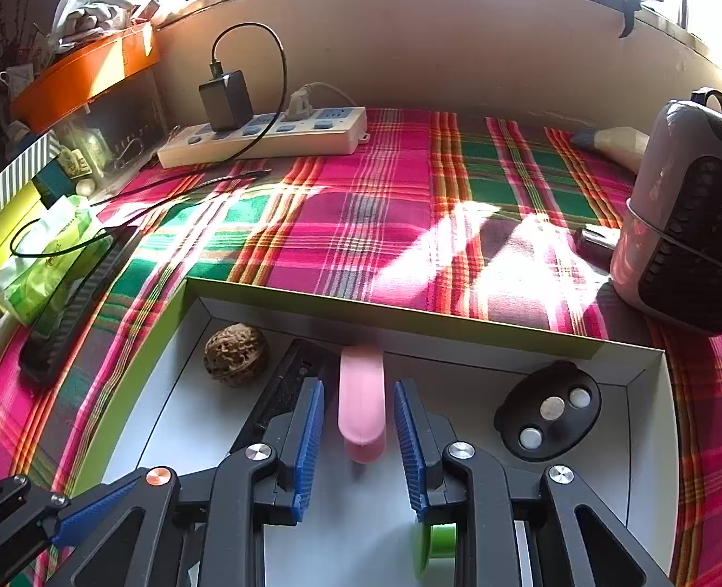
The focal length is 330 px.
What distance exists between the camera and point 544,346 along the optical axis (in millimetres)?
124

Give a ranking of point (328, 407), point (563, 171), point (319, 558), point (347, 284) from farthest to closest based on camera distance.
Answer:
point (563, 171) > point (347, 284) > point (328, 407) > point (319, 558)

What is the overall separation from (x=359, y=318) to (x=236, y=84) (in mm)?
316

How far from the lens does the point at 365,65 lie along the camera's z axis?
0.365 m

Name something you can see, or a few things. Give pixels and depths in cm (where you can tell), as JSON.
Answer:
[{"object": "charger", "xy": [227, 102], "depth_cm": 29.4}, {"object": "orange tray", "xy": [82, 76]}, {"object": "small heater", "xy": [704, 249]}, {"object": "walnut", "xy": [236, 354], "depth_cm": 13.7}, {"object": "black oval remote", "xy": [547, 417], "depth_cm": 10.6}, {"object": "green spool", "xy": [437, 540], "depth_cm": 8.2}]

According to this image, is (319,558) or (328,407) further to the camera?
(328,407)

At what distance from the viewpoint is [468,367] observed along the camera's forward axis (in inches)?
5.79

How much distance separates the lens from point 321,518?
0.111 metres

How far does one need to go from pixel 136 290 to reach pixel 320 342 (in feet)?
0.517

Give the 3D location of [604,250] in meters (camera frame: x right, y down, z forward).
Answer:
(0.172, -0.031, 0.188)

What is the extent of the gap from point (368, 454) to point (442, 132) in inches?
12.80

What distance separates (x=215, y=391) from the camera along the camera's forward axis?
0.151 m

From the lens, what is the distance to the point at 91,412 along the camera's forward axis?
14.5cm

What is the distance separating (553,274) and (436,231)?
0.082m

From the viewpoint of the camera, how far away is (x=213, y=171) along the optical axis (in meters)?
0.315

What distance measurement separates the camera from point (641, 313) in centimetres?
15.5

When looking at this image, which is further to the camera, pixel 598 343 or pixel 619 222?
pixel 619 222

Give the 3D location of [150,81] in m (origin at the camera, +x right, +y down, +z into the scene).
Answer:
(-0.333, -0.342, 0.371)
